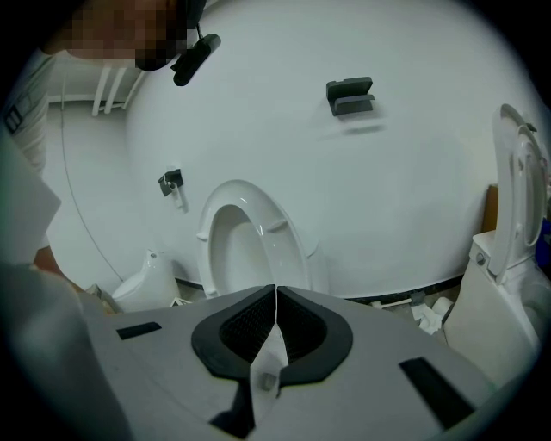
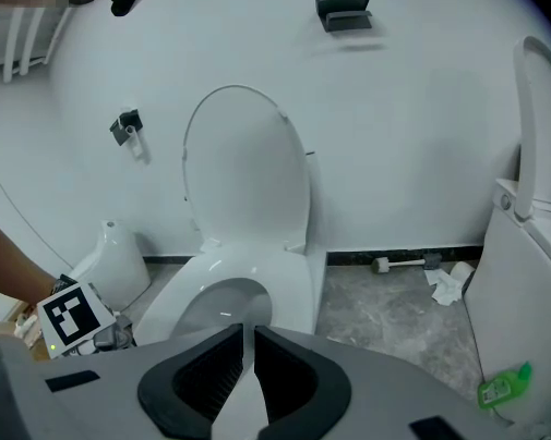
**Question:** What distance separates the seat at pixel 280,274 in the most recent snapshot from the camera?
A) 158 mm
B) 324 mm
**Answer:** B

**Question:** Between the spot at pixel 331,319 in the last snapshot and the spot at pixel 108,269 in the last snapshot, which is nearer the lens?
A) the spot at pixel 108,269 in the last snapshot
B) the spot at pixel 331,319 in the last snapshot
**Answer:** B

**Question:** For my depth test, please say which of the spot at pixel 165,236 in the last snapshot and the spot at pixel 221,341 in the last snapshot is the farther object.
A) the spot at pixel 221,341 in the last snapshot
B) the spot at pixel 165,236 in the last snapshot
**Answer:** B

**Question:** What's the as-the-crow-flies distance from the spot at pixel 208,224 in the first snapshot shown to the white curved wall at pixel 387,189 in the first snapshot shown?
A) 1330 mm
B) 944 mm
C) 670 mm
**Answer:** C

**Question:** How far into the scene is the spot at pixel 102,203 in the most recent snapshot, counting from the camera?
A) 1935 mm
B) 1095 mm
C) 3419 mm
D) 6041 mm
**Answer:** B

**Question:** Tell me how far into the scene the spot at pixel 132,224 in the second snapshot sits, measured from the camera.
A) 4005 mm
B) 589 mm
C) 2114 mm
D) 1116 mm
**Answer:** D

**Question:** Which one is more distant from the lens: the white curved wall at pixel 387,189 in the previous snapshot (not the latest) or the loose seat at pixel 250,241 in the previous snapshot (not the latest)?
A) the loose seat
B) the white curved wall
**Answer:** B

